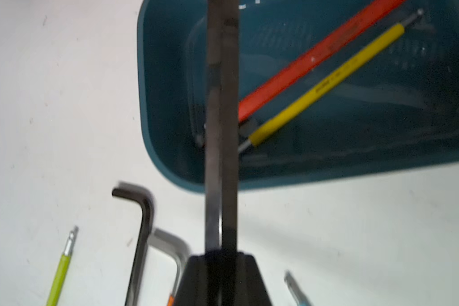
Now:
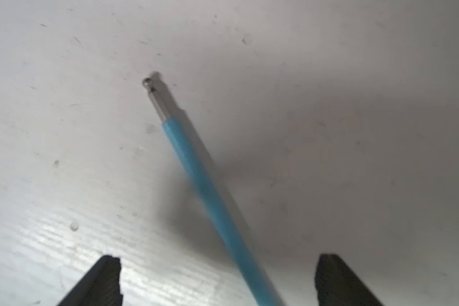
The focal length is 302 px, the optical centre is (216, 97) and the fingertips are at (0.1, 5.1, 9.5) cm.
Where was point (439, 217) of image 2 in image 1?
out of view
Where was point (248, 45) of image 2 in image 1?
[340, 256]
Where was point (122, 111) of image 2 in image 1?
[273, 295]
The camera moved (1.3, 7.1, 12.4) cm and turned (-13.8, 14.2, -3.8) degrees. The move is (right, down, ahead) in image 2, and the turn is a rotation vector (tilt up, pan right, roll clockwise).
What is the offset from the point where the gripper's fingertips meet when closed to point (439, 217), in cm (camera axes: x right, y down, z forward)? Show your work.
Same point in image 1: out of view, so can't triangulate
Depth by eye ≈ 11.5 cm
Right of the camera ≈ 8.5 cm
Down from the camera ≈ 4.3 cm
From the fingertips = (right, down, depth) − fingertips = (8.5, 4.3, 11.5) − (0.1, 5.1, 9.5) = (8.4, -0.8, 2.0) cm
Would the fingertips close on that exact spot? no
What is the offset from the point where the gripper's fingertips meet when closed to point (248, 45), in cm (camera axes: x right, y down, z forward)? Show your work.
Same point in image 1: (340, 256)
Lens distortion: small, but non-square pixels can throw off triangulation
Depth by eye ≈ 11.7 cm
Right of the camera = (x − centre x) × depth ÷ focal length = (248 − 216) × 11.7 ÷ 302 = 1.2 cm
Down from the camera = (y − centre y) × depth ÷ focal length = (45 − 97) × 11.7 ÷ 302 = -2.0 cm
From the fingertips = (right, down, depth) − fingertips = (1.2, -2.0, 11.7) − (0.1, 5.1, 9.5) = (1.1, -7.1, 2.2) cm
Would the fingertips close on that exact spot? no
